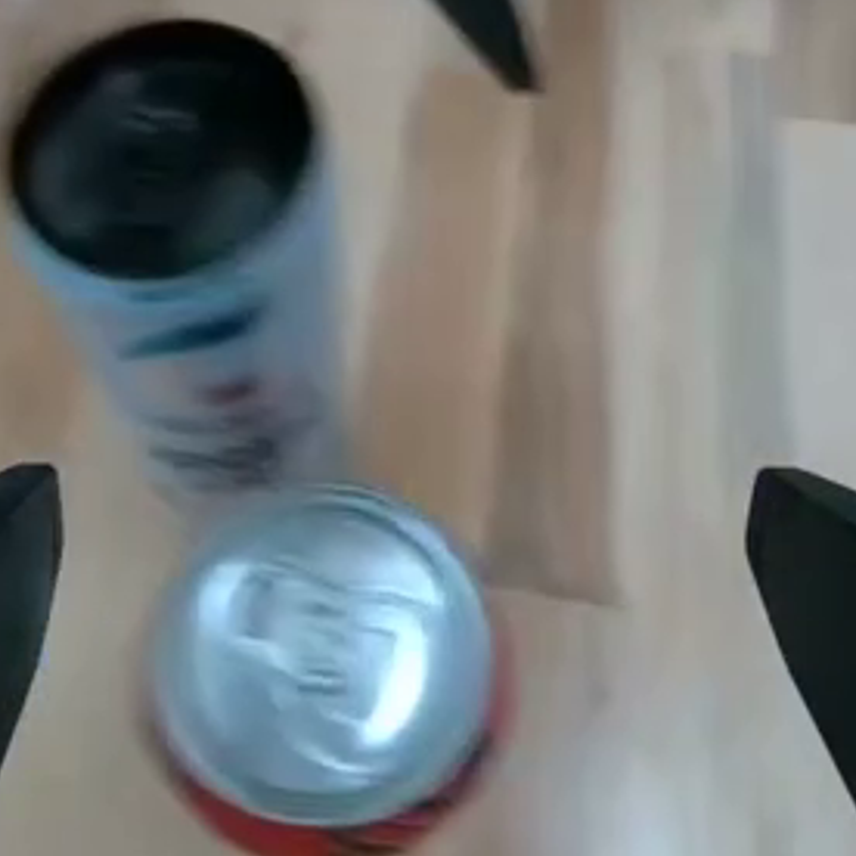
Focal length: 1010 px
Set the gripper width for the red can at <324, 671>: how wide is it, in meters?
0.06m
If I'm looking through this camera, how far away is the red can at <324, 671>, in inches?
6in
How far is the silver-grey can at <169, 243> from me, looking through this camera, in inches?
7in
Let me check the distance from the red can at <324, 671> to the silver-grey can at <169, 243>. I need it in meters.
0.07m
